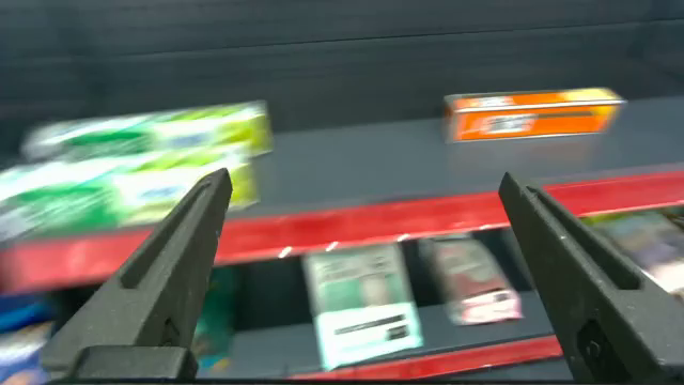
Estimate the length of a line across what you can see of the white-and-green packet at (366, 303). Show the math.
Actual size ≈ 18.5 cm
Endpoints: (313, 313), (411, 296)
Size in the image = √((411 - 313)² + (313 - 296)²) = 99 px
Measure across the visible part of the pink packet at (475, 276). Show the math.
Actual size ≈ 13.5 cm
Endpoints: (441, 292), (499, 266)
Size in the image = √((499 - 441)² + (292 - 266)²) = 64 px
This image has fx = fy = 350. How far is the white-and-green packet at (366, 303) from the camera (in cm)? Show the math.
Depth = focal length · actual size / size in the image = 350 · 18.5 / 99 = 65.4 cm
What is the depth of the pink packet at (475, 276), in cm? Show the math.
Depth = focal length · actual size / size in the image = 350 · 13.5 / 64 = 73.8 cm
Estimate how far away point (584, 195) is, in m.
0.36
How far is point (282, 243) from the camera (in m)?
0.36
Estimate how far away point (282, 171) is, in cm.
40.1
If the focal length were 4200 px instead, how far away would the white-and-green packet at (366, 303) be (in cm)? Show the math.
Depth = focal length · actual size / size in the image = 4200 · 18.5 / 99 = 784.8 cm
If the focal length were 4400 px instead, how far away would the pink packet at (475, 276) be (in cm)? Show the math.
Depth = focal length · actual size / size in the image = 4400 · 13.5 / 64 = 928.1 cm
